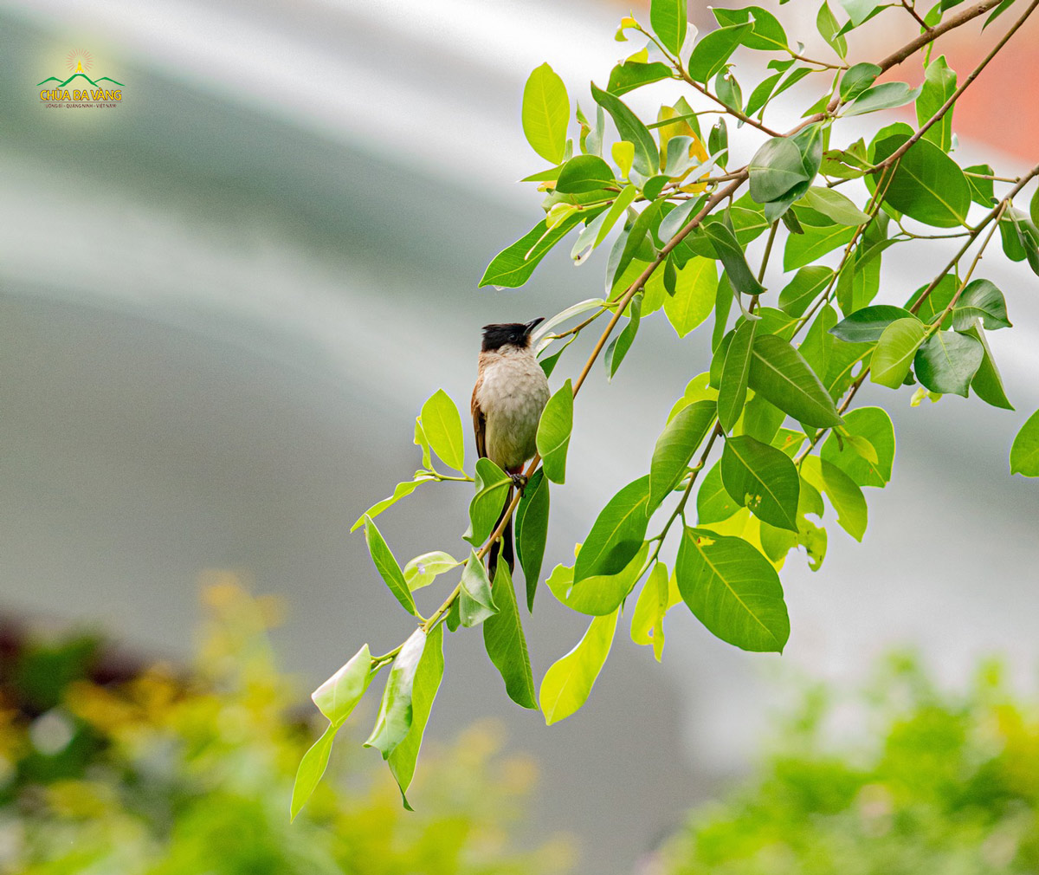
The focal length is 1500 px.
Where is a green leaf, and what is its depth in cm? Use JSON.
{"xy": [420, 711], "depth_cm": 104.3}
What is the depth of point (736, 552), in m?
1.057
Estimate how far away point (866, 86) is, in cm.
108.8
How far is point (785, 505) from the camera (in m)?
1.027
